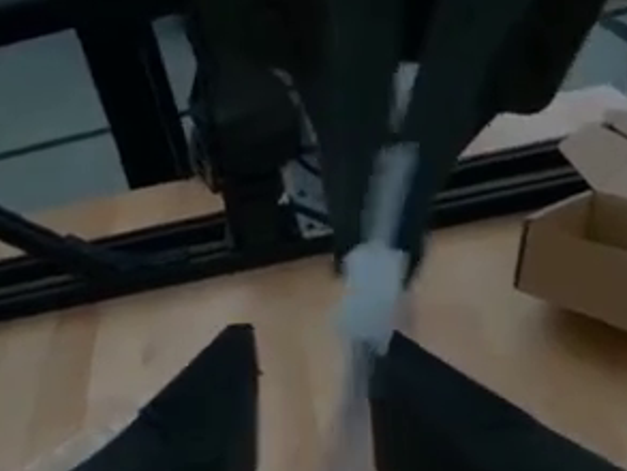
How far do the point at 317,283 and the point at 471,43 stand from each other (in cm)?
47.2

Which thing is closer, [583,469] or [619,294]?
[583,469]

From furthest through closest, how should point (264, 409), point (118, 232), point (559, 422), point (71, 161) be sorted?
point (71, 161)
point (118, 232)
point (264, 409)
point (559, 422)

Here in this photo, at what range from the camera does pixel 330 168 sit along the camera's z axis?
0.115 m

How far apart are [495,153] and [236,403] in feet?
2.028

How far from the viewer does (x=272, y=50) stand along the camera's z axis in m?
0.156

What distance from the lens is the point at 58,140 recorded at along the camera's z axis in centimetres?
263.6

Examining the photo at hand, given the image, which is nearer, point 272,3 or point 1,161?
point 272,3

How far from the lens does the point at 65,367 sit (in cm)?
54.5

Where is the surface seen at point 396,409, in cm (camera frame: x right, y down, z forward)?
(1.0, 2.1, 8.5)

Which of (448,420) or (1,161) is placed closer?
(448,420)

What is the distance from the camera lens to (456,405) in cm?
7.7

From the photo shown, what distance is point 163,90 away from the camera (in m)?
0.892

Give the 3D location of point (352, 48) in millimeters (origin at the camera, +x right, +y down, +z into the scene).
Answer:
(6, -31, 116)

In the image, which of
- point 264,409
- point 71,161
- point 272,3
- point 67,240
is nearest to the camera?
point 272,3

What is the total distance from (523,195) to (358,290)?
545 mm

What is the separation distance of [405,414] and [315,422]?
39.7 centimetres

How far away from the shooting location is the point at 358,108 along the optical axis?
0.112 meters

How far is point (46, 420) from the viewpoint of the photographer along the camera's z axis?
1.640 ft

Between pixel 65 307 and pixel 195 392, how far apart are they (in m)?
0.571

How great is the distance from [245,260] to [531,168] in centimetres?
27.1

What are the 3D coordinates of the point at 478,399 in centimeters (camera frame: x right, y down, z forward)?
(1.8, 1.8, 8.0)

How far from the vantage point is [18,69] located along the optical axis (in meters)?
3.432
